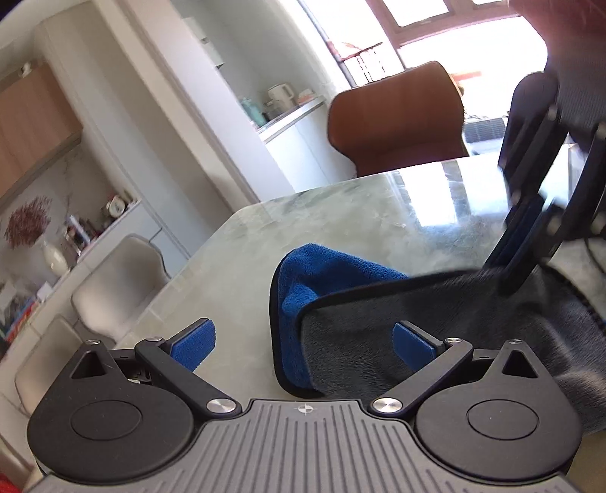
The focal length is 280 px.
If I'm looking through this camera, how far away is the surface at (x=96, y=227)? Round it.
128 centimetres
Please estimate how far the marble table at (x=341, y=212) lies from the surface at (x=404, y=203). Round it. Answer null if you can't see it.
10 centimetres
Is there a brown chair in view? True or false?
True
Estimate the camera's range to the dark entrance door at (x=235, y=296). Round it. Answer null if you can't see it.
null
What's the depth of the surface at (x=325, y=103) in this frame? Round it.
207 centimetres
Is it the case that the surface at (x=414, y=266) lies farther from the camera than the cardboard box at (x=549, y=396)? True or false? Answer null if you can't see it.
null
